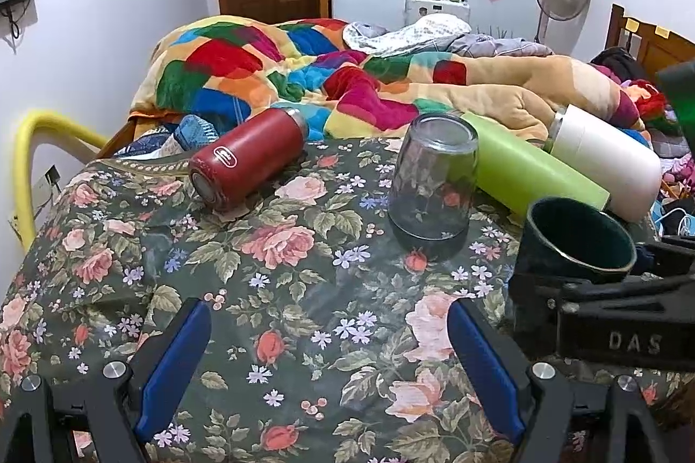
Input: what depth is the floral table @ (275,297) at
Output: ~229 mm
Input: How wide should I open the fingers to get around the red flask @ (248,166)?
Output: ~58 mm
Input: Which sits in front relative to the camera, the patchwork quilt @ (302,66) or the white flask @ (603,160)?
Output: the white flask
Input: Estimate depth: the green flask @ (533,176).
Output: ~233 mm
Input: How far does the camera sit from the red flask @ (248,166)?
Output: ~281 mm
